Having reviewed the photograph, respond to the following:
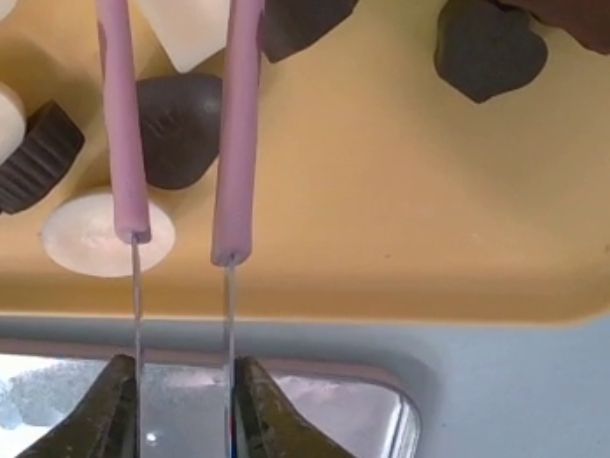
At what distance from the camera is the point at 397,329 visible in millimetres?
258

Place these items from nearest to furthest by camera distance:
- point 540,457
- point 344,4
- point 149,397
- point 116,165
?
point 116,165 < point 344,4 < point 149,397 < point 540,457

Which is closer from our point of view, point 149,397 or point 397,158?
point 397,158

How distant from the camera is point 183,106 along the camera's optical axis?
0.645 ft

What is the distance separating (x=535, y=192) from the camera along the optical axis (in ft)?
0.772

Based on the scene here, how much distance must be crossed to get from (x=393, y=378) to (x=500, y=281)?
0.049 meters

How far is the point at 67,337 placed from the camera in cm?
24.9

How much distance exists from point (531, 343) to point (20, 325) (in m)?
0.173

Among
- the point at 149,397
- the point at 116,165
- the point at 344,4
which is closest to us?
the point at 116,165

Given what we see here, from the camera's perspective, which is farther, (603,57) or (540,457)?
(540,457)

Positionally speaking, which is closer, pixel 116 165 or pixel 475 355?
pixel 116 165

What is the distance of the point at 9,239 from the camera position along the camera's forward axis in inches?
8.97

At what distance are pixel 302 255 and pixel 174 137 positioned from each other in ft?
0.202

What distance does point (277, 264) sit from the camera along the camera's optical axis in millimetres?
240

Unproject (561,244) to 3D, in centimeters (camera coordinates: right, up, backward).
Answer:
(7.7, -0.5, -24.5)

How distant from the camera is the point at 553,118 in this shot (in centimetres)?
22.5

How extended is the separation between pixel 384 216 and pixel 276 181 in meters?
0.035

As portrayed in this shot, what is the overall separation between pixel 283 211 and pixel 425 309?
0.180 feet

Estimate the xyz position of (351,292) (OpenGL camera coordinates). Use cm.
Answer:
(1.4, -2.0, -24.4)

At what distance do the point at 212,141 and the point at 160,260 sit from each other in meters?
0.051

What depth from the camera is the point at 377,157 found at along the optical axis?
0.741 feet

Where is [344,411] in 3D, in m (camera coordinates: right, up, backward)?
(0.013, -0.065, -0.269)

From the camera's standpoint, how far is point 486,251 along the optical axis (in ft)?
0.799
